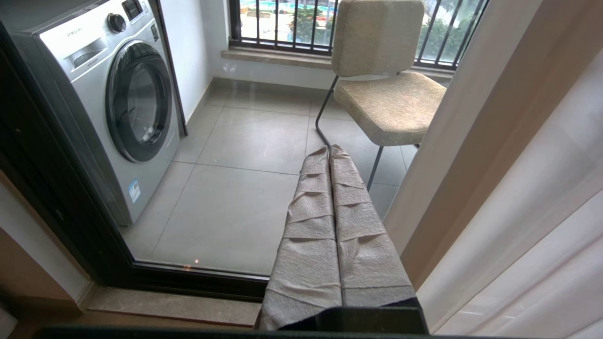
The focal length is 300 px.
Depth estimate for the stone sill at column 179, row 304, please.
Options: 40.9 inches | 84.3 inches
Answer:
40.9 inches
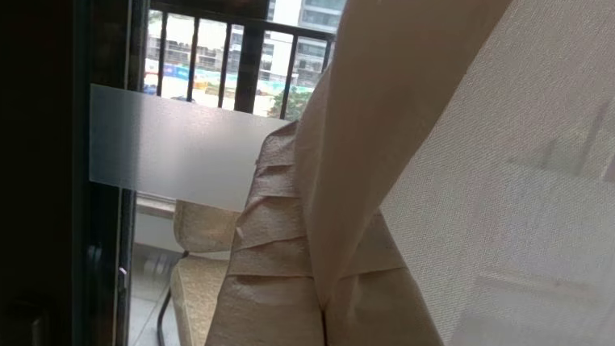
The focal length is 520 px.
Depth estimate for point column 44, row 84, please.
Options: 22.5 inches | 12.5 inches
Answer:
12.5 inches
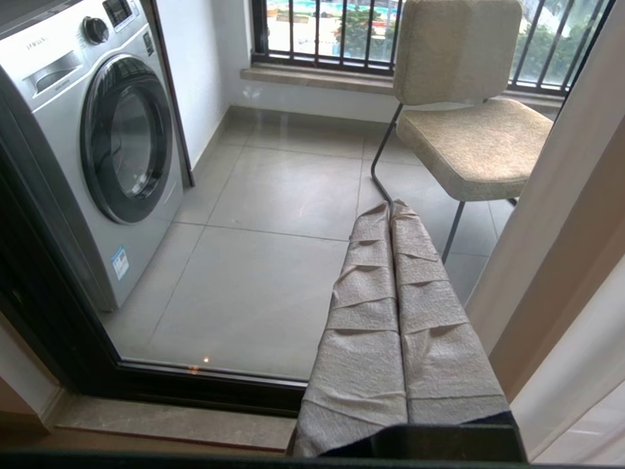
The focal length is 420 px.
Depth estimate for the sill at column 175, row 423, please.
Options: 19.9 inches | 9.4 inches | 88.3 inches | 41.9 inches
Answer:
41.9 inches
